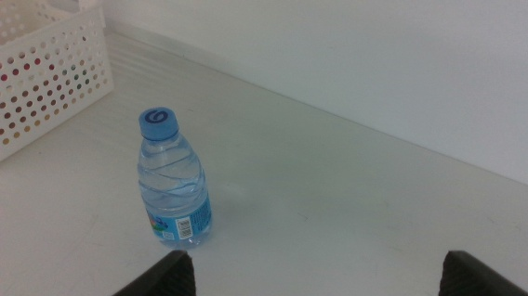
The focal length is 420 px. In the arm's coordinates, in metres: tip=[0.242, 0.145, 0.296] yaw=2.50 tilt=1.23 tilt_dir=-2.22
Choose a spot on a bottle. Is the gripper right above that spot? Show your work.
Bottle: pixel (174, 186)
Going straight down, the gripper lands: below the picture
Offset right in the picture ≈ -0.119 m
Offset up in the picture ≈ 0.222 m
Picture right, in the arm's axes = (cos(yaw), sin(yaw)) = (cos(2.50), sin(2.50)) = (-0.801, 0.598)
Picture up, in the arm's axes = (-sin(yaw), cos(yaw)) = (-0.598, -0.801)
Move = offset right × picture right + offset up × picture up = -0.119 × (-0.801, 0.598) + 0.222 × (-0.598, -0.801) = (-0.037, -0.249) m
Target = tip + move = (0.242, 0.145) + (-0.037, -0.249) = (0.205, -0.104) m
Length of the move = √((-0.037)² + (-0.249)²) = 0.252 m
Lined up (within 0.02 m)? 0.252 ≥ 0.02, so no
